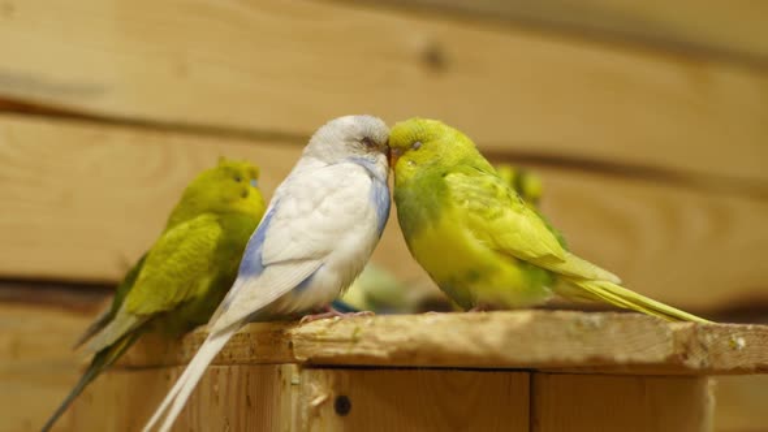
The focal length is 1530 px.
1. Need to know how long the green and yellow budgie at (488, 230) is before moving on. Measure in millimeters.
Approximately 165 mm
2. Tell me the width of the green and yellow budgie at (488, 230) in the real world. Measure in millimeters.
Approximately 55 mm
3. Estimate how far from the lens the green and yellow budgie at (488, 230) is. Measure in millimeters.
Approximately 688 mm
